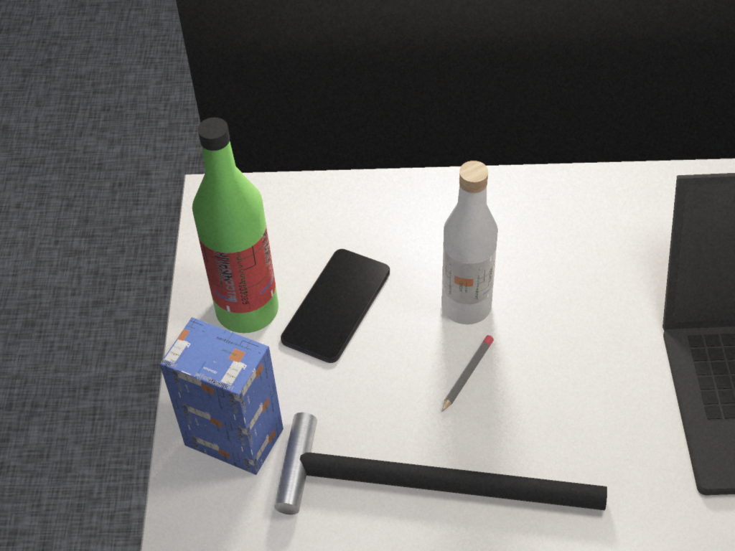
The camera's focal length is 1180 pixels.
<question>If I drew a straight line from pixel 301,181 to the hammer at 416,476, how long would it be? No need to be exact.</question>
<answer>0.5 metres</answer>
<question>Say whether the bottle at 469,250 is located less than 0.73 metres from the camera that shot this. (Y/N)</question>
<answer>N</answer>
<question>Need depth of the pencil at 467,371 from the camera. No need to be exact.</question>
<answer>1.3 metres</answer>
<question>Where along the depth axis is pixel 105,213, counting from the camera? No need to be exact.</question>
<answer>2.5 metres</answer>
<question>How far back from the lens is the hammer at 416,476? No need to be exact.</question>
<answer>1.2 metres</answer>
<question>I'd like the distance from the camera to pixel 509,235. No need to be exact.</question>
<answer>1.5 metres</answer>
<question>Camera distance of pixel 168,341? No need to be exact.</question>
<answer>1.4 metres</answer>
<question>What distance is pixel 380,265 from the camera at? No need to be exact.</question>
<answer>1.4 metres</answer>
